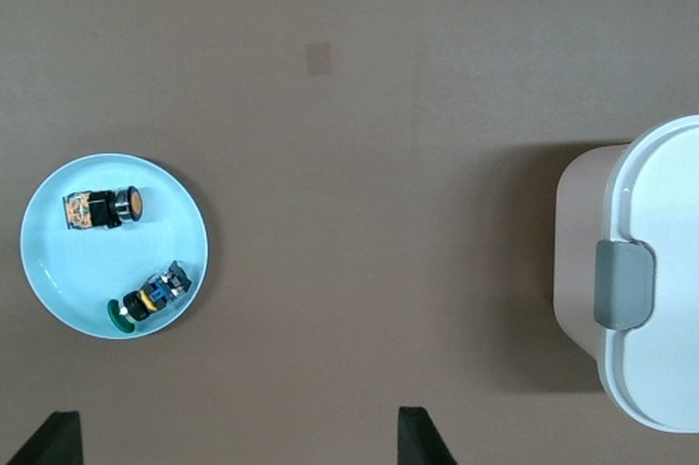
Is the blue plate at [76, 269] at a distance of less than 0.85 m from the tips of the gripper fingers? Yes
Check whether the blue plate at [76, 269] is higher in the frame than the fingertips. Yes
